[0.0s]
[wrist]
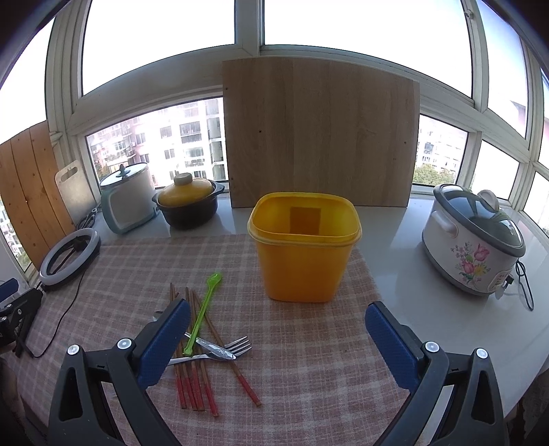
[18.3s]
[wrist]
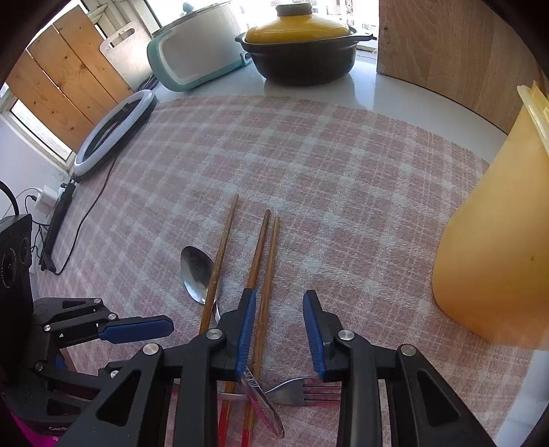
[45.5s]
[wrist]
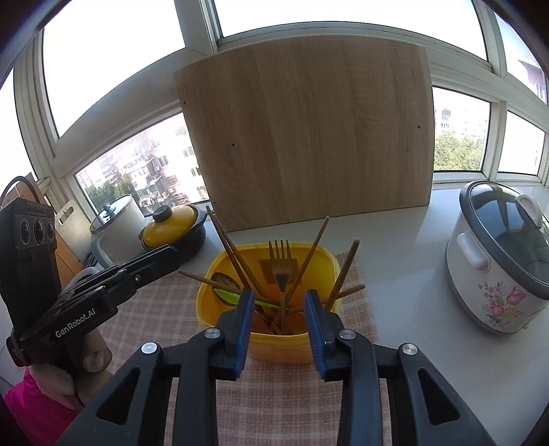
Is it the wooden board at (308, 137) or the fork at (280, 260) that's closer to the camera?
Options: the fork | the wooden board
the fork
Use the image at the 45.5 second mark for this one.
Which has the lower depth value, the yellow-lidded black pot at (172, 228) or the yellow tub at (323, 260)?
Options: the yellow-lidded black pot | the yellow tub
the yellow tub
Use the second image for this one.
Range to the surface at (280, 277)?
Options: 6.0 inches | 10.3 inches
6.0 inches
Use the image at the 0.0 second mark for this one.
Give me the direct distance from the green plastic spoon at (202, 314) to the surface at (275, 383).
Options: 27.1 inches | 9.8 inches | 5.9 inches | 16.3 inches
5.9 inches
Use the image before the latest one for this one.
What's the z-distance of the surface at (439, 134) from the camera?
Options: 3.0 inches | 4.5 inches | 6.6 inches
6.6 inches
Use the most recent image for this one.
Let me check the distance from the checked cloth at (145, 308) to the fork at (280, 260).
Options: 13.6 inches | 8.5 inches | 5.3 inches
13.6 inches
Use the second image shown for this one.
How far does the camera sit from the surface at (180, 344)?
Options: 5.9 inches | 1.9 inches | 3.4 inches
5.9 inches
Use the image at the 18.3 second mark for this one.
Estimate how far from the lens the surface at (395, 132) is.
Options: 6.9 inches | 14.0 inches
6.9 inches
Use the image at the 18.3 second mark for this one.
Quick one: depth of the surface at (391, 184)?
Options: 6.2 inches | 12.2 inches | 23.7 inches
6.2 inches
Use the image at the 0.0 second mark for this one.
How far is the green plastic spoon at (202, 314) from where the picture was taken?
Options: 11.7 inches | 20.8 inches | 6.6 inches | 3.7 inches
11.7 inches
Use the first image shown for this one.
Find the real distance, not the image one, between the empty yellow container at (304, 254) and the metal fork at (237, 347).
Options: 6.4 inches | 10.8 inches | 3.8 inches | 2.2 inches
6.4 inches
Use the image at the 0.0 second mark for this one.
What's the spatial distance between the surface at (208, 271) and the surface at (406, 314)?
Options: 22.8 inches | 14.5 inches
14.5 inches
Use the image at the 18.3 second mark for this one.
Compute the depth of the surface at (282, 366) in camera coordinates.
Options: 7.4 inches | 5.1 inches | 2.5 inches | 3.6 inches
5.1 inches
